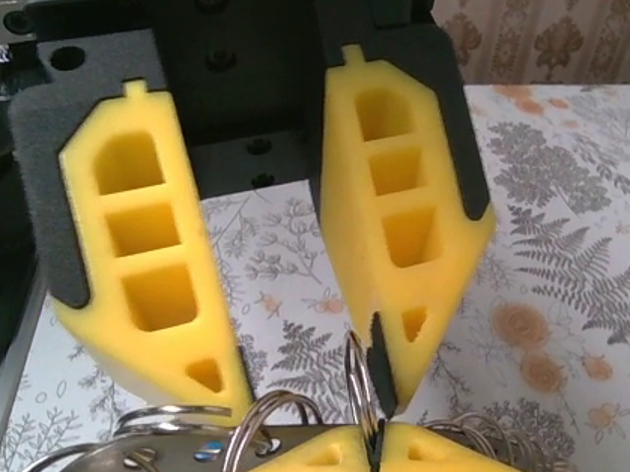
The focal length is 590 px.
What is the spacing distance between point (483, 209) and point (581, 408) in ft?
0.98

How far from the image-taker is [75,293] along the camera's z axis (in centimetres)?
9.7

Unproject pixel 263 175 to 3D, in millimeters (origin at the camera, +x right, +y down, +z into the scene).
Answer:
(-14, -17, 162)

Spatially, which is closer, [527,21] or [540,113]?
[540,113]

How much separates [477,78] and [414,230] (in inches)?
27.83

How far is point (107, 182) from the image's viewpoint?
107 mm

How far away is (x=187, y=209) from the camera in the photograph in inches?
4.04

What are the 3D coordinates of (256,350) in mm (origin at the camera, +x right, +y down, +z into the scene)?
(-37, 73, 381)

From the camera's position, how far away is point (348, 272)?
0.12 meters

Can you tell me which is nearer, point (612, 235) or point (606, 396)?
point (606, 396)

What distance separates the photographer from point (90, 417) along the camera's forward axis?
0.34m

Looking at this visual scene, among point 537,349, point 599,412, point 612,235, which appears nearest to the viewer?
point 599,412

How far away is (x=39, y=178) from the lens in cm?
10.2

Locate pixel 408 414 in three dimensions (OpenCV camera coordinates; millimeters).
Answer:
(56, 107, 348)

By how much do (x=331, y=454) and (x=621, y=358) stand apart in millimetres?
366

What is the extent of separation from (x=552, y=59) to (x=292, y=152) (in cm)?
70.8

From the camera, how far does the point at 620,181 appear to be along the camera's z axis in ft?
1.76

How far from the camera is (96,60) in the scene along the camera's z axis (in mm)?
109

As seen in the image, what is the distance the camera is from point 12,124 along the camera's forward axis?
0.343ft

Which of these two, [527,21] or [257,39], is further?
[527,21]

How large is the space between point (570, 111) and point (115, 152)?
24.78 inches

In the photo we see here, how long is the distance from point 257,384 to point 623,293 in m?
0.28

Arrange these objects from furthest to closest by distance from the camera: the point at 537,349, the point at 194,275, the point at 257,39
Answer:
the point at 537,349, the point at 257,39, the point at 194,275
